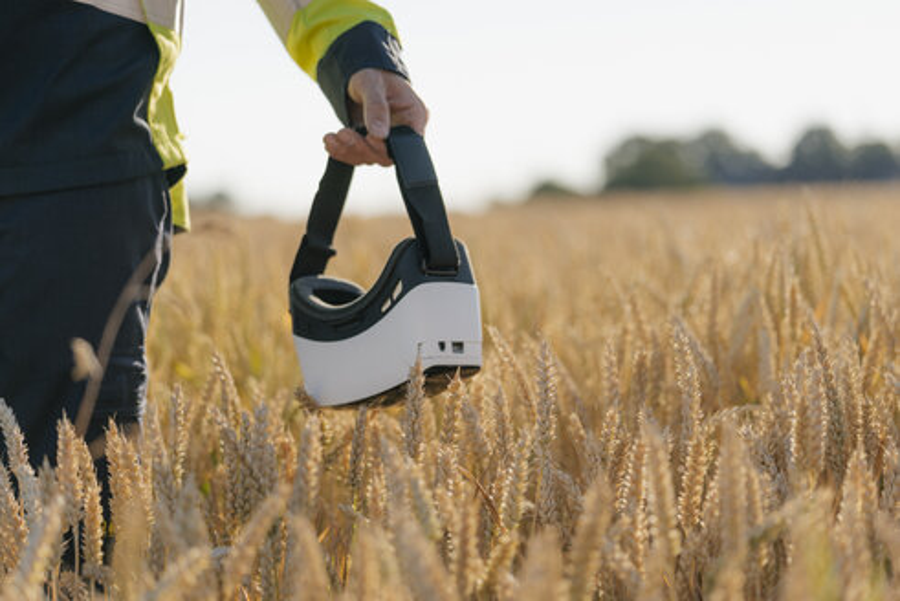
Could you estimate how far the white plastic casing at (396, 345) is from the camera?
A. 6.3 ft
B. 10.1 ft
C. 4.0 ft
D. 2.5 ft
C
The black handle strap at (413, 200) is how far from the camera?
A. 1.3 ft
B. 1.9 ft
C. 4.0 ft
D. 2.7 ft
C
